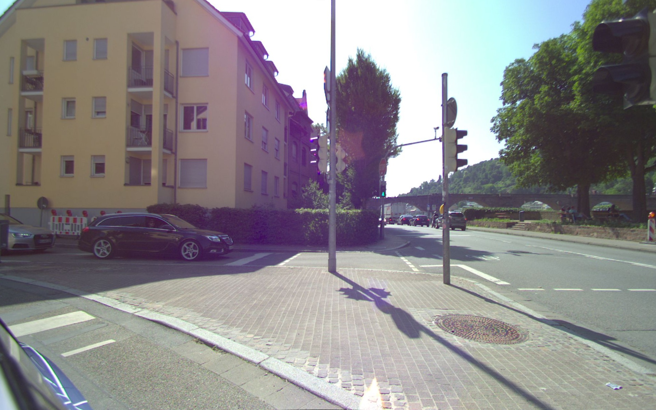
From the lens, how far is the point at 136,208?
16.1 metres

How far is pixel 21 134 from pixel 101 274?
14983mm

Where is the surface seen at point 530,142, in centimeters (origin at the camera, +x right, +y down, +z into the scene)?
(1658, -472, 2718)

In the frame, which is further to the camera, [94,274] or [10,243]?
[10,243]

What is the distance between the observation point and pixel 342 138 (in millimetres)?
19881

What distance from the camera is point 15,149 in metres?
16.9

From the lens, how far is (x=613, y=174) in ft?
100

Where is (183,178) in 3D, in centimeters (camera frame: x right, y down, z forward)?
(-709, -127, 1732)

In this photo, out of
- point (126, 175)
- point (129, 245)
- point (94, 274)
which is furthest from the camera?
point (126, 175)

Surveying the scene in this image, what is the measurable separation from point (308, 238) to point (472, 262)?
23.4 feet

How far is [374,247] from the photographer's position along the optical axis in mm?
15166

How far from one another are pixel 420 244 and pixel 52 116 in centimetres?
1891

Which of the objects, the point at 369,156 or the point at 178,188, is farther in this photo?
the point at 369,156

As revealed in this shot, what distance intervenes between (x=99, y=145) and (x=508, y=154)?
2926 cm

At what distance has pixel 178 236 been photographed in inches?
408

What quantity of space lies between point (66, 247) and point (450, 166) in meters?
15.1

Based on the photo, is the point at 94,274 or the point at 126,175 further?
the point at 126,175

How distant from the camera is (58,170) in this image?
16607 millimetres

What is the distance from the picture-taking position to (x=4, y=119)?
18.5 meters

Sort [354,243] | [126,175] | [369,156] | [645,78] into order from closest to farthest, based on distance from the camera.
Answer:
1. [645,78]
2. [354,243]
3. [126,175]
4. [369,156]

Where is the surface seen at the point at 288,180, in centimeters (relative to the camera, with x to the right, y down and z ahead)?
(-290, -195, 2887)

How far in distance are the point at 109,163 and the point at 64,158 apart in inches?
97.3

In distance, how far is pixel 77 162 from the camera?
16.5m
